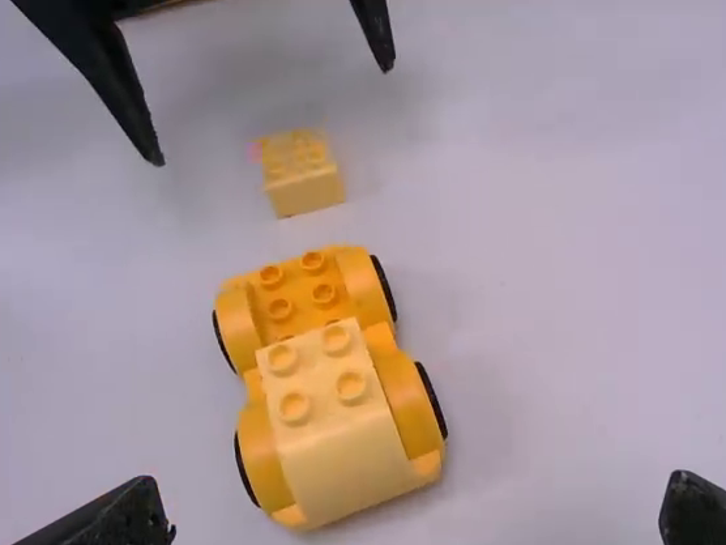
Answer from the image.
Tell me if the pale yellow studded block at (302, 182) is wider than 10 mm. yes
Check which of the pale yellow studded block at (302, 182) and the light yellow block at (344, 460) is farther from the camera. pale yellow studded block
